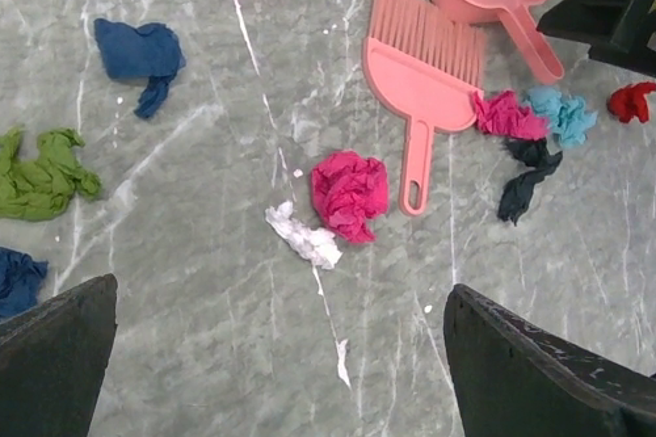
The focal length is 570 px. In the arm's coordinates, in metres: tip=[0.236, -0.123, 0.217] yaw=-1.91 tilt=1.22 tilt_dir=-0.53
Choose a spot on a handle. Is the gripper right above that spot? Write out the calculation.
Handle: pixel (420, 130)
Where the gripper would land: (126, 344)
Gap right in the image ≈ 0.213 m
Gap up in the image ≈ 0.180 m
Image right, in the arm's axes = (cos(yaw), sin(yaw)) = (cos(-1.91), sin(-1.91)) = (-0.333, -0.943)
Image up, in the arm's axes = (-sin(yaw), cos(yaw)) = (0.943, -0.333)
Move = gap right × image right + gap up × image up = 0.213 × (-0.333, -0.943) + 0.180 × (0.943, -0.333) = (0.099, -0.261) m
Goal = tip + move = (0.236, -0.123) + (0.099, -0.261) = (0.335, -0.384) m
Distance to move = √(0.099² + (-0.261)²) = 0.279 m
Lined up (within 0.02 m)? 0.279 ≥ 0.02, so no
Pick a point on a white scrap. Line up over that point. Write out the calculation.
White scrap: pixel (312, 242)
Where the gripper would land: (126, 344)
Gap right in the image ≈ 0.113 m
Gap up in the image ≈ 0.073 m
Image right, in the arm's axes = (cos(yaw), sin(yaw)) = (cos(-1.91), sin(-1.91)) = (-0.333, -0.943)
Image up, in the arm's axes = (-sin(yaw), cos(yaw)) = (0.943, -0.333)
Move = gap right × image right + gap up × image up = 0.113 × (-0.333, -0.943) + 0.073 × (0.943, -0.333) = (0.031, -0.131) m
Goal = tip + move = (0.236, -0.123) + (0.031, -0.131) = (0.267, -0.254) m
Distance to move = √(0.031² + (-0.131)²) = 0.135 m
Already lined up (within 0.02 m)? 0.135 ≥ 0.02, so no
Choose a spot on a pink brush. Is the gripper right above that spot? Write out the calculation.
Pink brush: pixel (424, 50)
Where the gripper would land: (126, 344)
Gap right in the image ≈ 0.216 m
Gap up in the image ≈ 0.251 m
Image right, in the arm's axes = (cos(yaw), sin(yaw)) = (cos(-1.91), sin(-1.91)) = (-0.333, -0.943)
Image up, in the arm's axes = (-sin(yaw), cos(yaw)) = (0.943, -0.333)
Move = gap right × image right + gap up × image up = 0.216 × (-0.333, -0.943) + 0.251 × (0.943, -0.333) = (0.165, -0.287) m
Goal = tip + move = (0.236, -0.123) + (0.165, -0.287) = (0.401, -0.410) m
Distance to move = √(0.165² + (-0.287)²) = 0.331 m
Lined up (within 0.02 m)? 0.331 ≥ 0.02, so no
